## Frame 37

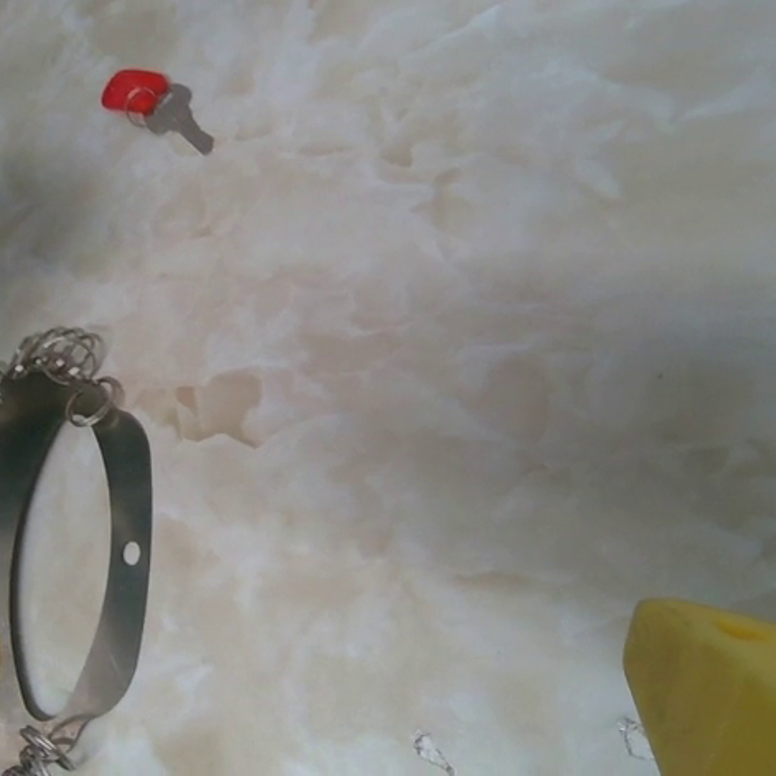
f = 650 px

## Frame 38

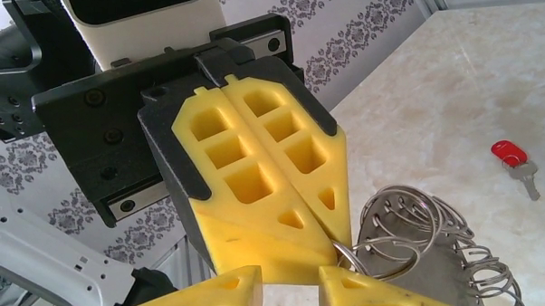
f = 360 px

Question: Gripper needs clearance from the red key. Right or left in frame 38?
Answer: left

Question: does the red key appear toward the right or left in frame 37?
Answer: left

